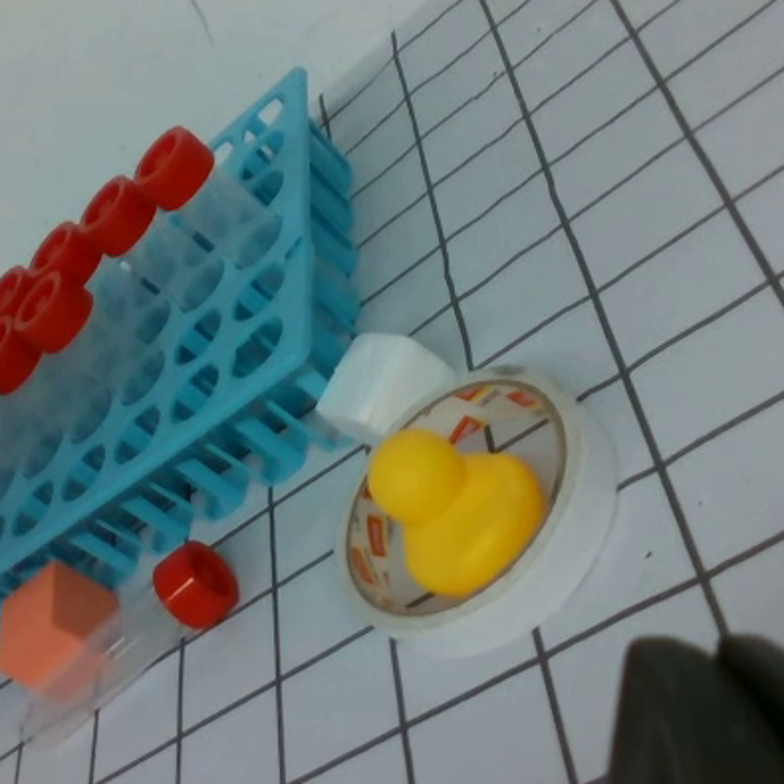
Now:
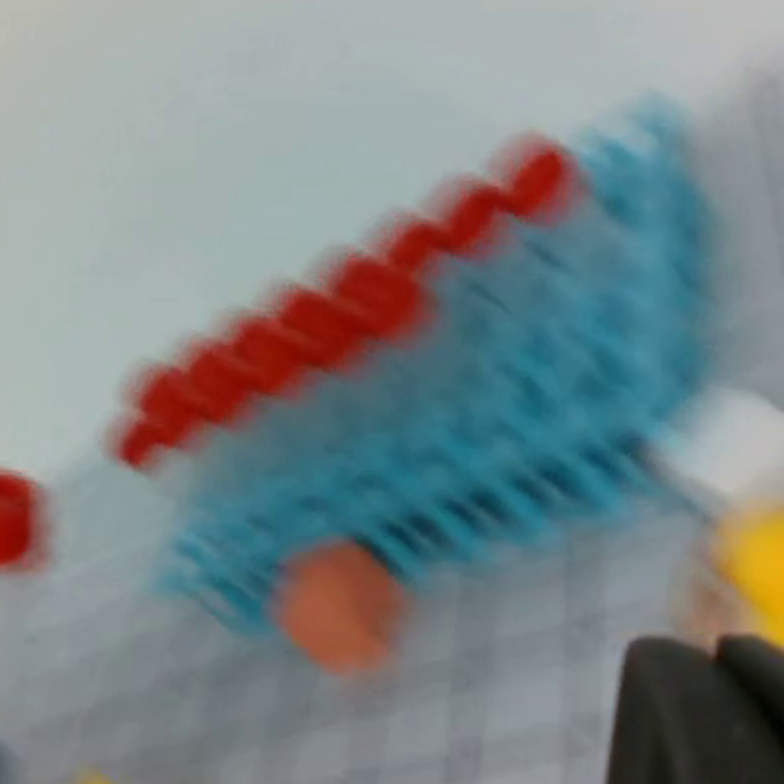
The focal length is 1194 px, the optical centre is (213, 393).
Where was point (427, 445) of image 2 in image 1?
[120, 447]
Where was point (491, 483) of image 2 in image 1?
[179, 465]
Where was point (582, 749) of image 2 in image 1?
[306, 713]
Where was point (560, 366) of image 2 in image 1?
[224, 343]
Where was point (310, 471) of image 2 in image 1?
[17, 497]
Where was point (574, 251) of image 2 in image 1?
[216, 229]
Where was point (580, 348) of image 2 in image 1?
[238, 322]
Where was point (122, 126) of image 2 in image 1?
out of view
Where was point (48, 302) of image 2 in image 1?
out of view
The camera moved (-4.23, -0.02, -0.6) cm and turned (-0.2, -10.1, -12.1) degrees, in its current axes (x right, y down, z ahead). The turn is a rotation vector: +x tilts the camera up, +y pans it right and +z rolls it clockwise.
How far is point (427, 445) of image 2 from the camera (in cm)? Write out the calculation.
Same point in image 1: (120, 447)
Lens distortion: small
With the camera's turn undone = (120, 447) rotated by (0.2, 10.1, 12.1) degrees = (321, 444)
Parallax in x = 321 − 427 = -106 px
Pixels from centre = 321 − 213 = 108 px
Depth = (focal length × move right − pixels from centre × move ahead) ÷ parallax = (1194 × (-4.23) − 108 × (-0.6)) ÷ (-106) = (-5050.62 − (-64.8)) ÷ (-106) = -4985.82 ÷ (-106) = 47.0 cm
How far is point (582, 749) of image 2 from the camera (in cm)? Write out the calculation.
Same point in image 1: (306, 713)
Lens distortion: small
With the camera's turn undone = (306, 713) rotated by (0.2, 10.1, 12.1) degrees = (450, 752)
Parallax in x = 450 − 582 = -132 px
Pixels from centre = 450 − 213 = 237 px
Depth = (focal length × move right − pixels from centre × move ahead) ÷ parallax = (1194 × (-4.23) − 237 × (-0.6)) ÷ (-132) = (-5050.62 − (-142.2)) ÷ (-132) = -4908.42 ÷ (-132) = 37.2 cm
